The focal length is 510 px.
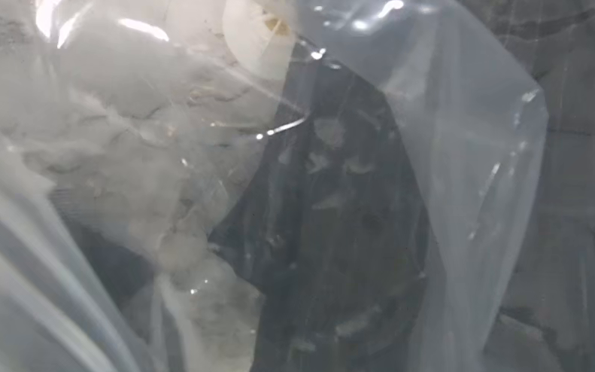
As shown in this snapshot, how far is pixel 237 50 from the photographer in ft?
0.700

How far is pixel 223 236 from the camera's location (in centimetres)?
19.9

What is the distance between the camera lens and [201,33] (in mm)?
213

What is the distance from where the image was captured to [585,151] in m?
0.201

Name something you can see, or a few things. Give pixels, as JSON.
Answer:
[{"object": "vacuum bag", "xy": [3, 45]}]

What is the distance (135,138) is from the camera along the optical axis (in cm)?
20.3

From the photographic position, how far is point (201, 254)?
203 mm
